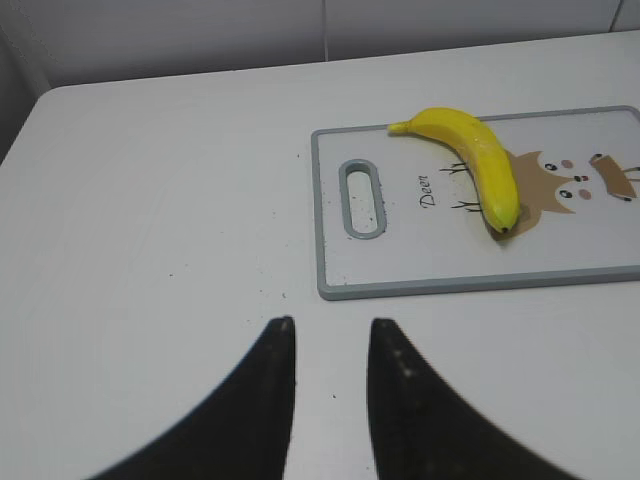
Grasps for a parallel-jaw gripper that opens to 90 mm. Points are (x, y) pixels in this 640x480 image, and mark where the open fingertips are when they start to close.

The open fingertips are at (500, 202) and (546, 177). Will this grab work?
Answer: No

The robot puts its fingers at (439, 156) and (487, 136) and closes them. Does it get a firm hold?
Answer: Yes

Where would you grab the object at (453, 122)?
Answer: [[454, 184], [513, 164]]

